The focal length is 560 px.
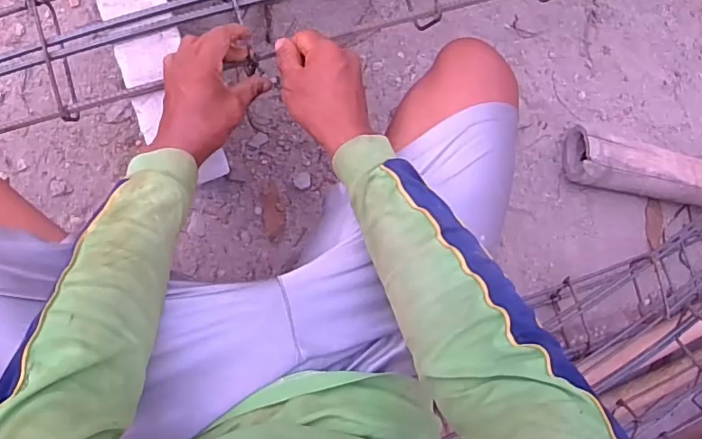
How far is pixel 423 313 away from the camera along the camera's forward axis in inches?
16.88

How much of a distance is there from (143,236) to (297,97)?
0.187 metres

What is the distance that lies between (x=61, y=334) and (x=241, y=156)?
0.448 meters

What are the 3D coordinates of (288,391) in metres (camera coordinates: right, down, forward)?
(-0.045, 0.145, 0.454)

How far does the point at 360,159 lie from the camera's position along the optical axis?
463mm

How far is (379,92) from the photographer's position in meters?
0.796

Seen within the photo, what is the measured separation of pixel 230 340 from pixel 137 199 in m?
0.150

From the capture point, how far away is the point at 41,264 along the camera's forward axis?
38.7 centimetres

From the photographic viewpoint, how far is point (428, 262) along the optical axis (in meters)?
0.431

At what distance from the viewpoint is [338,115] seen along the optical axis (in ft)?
1.584

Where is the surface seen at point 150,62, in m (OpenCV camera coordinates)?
(-0.208, -0.164, 0.538)

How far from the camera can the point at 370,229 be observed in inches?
18.51

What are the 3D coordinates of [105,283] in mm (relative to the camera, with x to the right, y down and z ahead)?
(-172, 50, 370)

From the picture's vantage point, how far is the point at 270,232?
772mm

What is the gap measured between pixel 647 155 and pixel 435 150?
0.481m

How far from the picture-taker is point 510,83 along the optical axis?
0.580 metres
